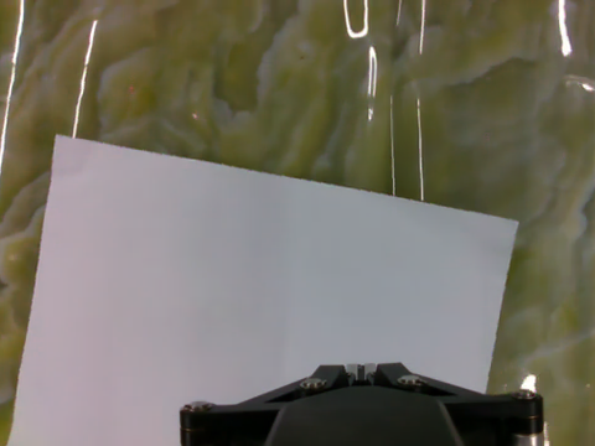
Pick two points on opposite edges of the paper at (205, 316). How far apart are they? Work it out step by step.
Physical size ≈ 29.7 cm
Opposite edges: (35, 290), (490, 361)
Apparent size = √((490 - 35)² + (361 - 290)²) = 461 px
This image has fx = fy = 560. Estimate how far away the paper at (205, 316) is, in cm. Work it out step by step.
Distance from the camera = focal length × physical size / apparent size = 560 × 29.7 / 461 = 36.1 cm
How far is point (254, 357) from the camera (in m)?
0.355
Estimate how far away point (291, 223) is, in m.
0.353
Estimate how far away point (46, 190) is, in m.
0.371
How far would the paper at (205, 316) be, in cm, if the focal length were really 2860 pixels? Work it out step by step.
Distance from the camera = focal length × physical size / apparent size = 2860 × 29.7 / 461 = 184.3 cm
